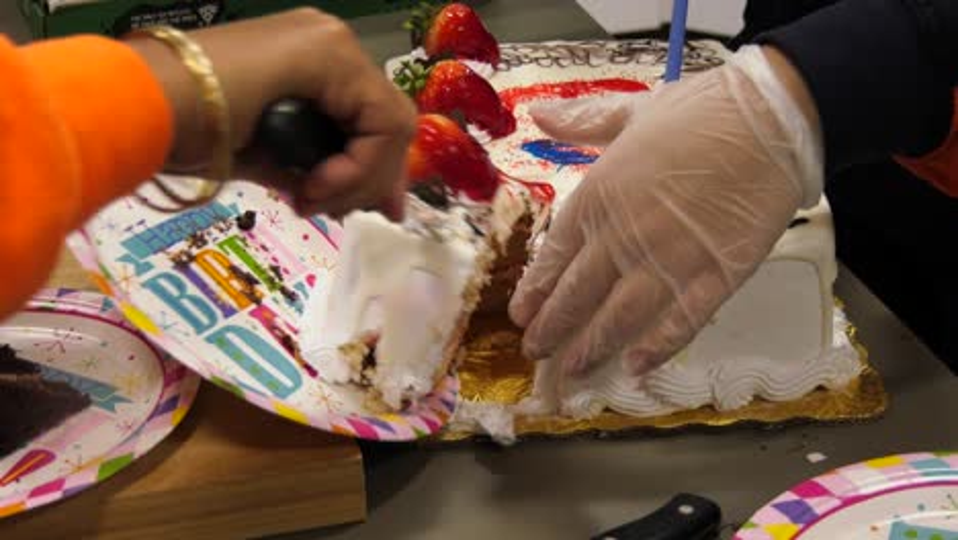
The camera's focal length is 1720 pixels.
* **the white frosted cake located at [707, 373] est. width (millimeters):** 256
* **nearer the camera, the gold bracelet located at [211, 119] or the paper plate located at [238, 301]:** gold bracelet
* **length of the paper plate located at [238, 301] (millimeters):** 194
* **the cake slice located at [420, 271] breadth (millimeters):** 78
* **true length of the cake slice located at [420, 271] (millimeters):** 130
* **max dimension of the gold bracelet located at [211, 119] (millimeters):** 67
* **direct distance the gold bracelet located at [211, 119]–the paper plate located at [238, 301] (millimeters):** 186
